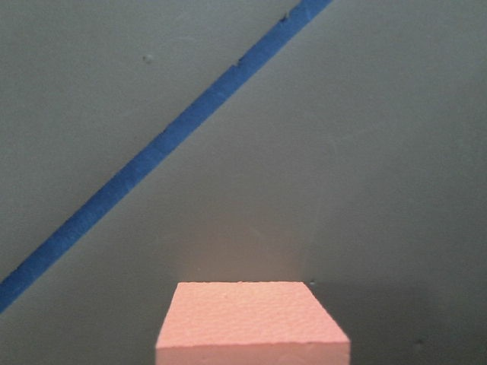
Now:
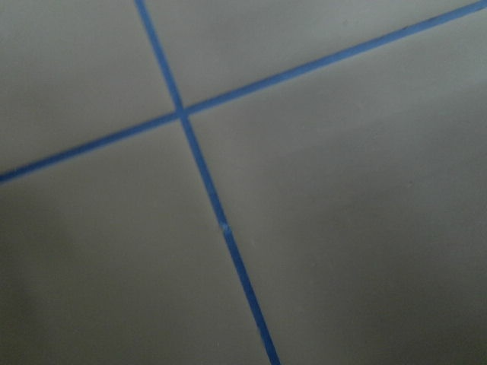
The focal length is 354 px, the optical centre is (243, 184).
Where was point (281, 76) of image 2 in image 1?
[50, 251]
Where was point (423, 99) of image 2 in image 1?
[381, 164]
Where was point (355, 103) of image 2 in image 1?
[243, 235]
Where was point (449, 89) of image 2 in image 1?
[425, 118]
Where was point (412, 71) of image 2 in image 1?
[334, 112]
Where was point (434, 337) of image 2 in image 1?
out of view
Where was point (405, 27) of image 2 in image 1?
[281, 21]
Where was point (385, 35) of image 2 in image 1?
[245, 56]
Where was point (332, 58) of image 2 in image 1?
[151, 160]
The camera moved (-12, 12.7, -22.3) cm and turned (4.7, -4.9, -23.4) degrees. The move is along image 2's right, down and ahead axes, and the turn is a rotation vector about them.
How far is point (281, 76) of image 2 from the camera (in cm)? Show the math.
Match in image 1: (50, 251)
Lens distortion: small
Corrected for the turn = (50, 251) rotated by (-4.7, 4.9, 23.4) degrees = (69, 203)
Disparity in x = 69 - 281 = -212 px
Pixels from centre = 69 - 243 = -174 px
Depth = (focal length × move right - pixels from centre × move ahead) / disparity = (354 × (-12) - (-174) × (-22.3)) / (-212) = (-4248 - 3880.2) / (-212) = -8128.2 / (-212) = 38.3 cm
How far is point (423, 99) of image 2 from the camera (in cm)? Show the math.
Match in image 1: (381, 164)
Lens distortion: small
Corrected for the turn = (381, 164) rotated by (-4.7, 4.9, 23.4) degrees = (408, 257)
Disparity in y = 257 - 99 = 158 px
Pixels from centre = 257 - 184 = 73 px
Depth = (focal length × move down - pixels from centre × move ahead) / disparity = (354 × 12.7 - 73 × (-22.3)) / 158 = (4495.8 - (-1627.9)) / 158 = 6123.7 / 158 = 38.8 cm
